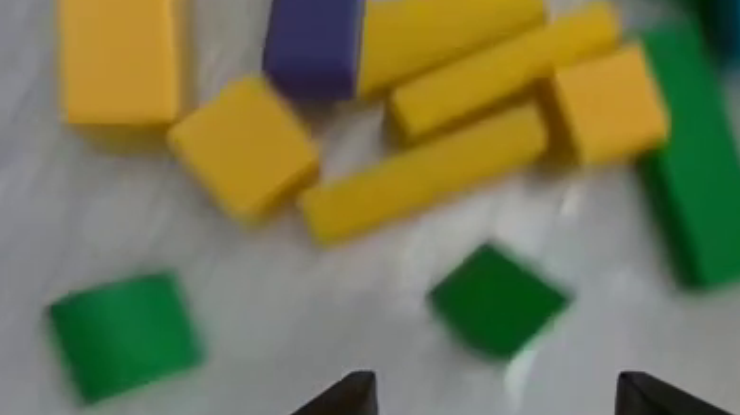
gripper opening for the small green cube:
3.1 centimeters
